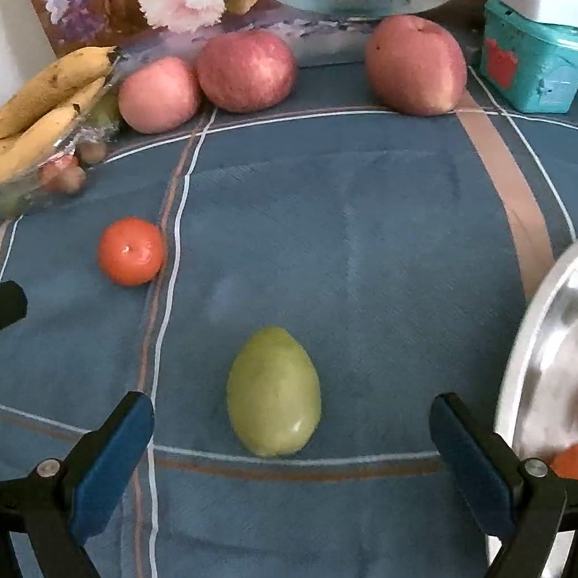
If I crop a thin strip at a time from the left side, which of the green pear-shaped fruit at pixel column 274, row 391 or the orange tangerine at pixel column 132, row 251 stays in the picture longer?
the green pear-shaped fruit
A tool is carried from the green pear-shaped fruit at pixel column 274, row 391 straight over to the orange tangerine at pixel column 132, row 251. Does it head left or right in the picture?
left
